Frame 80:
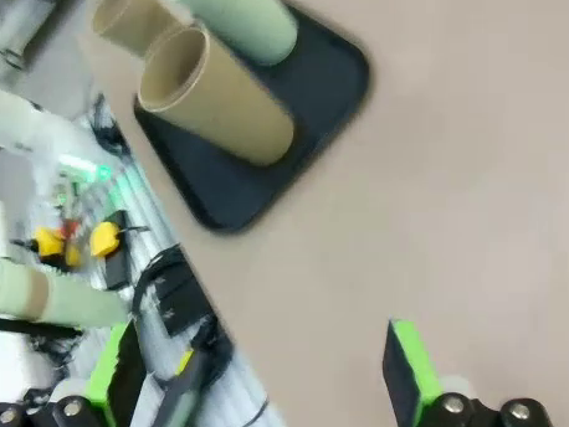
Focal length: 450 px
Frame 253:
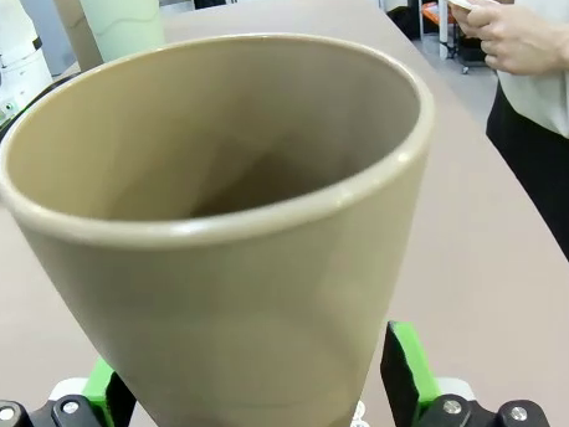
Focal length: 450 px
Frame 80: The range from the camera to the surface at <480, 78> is 38.5 centimeters.
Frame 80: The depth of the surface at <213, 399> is 61.4 centimeters.
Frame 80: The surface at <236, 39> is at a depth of 48.3 centimeters.
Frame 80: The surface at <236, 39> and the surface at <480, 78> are 26.8 centimeters apart.
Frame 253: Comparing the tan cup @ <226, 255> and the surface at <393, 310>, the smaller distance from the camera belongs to the tan cup @ <226, 255>.
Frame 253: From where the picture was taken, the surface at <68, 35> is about 52.8 centimeters away.
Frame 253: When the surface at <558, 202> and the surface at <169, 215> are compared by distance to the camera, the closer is the surface at <169, 215>.
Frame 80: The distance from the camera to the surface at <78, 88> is 273.6 centimeters.
